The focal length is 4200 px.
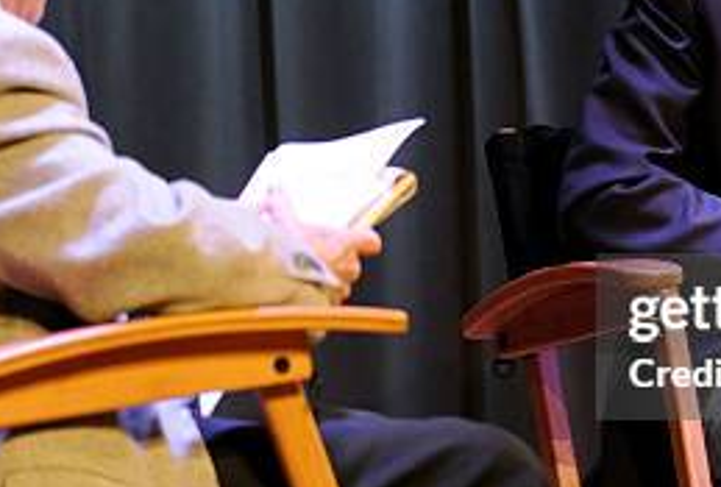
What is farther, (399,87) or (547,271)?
(399,87)

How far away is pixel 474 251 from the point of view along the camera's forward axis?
7.23 m

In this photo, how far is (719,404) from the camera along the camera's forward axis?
216 inches

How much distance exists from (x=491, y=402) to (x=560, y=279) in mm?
1824

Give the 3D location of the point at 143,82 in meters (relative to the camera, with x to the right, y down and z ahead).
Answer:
(-0.36, -0.27, 6.96)

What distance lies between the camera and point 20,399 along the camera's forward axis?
13.0 ft

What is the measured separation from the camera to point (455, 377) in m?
7.18

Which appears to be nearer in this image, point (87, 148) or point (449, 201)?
point (87, 148)

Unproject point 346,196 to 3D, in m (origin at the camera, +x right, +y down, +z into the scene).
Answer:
(-0.02, -0.05, 4.55)

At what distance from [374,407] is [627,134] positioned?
1.36 m

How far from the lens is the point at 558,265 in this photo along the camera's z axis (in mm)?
5769

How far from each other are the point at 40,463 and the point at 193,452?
9.0 inches

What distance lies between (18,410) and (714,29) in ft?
7.28

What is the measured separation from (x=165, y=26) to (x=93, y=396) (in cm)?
299

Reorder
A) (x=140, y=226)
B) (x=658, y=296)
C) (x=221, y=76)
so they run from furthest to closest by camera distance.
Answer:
(x=221, y=76) → (x=658, y=296) → (x=140, y=226)

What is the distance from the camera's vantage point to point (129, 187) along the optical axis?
4040 millimetres

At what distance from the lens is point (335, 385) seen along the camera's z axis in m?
7.08

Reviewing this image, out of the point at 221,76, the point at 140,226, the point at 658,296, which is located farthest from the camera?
the point at 221,76

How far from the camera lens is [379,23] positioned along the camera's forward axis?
279 inches

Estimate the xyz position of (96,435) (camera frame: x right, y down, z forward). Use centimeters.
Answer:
(-26, 19, 412)

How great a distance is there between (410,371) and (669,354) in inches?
75.2

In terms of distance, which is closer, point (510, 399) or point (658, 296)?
point (658, 296)

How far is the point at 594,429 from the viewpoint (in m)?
7.38
